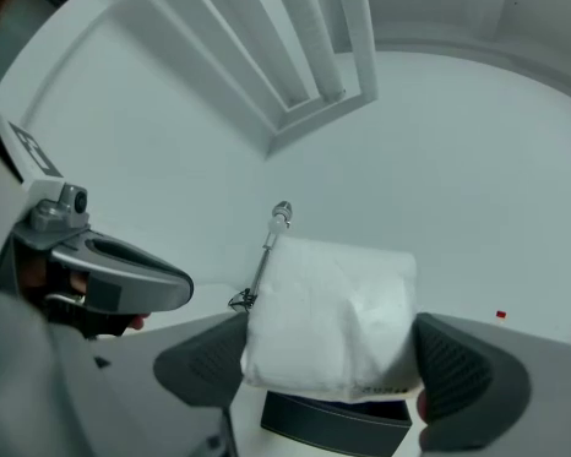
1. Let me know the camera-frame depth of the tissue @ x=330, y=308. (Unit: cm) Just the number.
7.9
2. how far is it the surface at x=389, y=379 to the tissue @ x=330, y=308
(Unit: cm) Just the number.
4.2
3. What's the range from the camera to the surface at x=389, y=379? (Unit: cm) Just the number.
5.9
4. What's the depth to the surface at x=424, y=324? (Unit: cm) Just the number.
6.3
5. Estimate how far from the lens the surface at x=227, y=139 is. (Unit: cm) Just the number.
79.5
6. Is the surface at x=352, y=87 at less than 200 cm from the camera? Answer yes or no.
yes
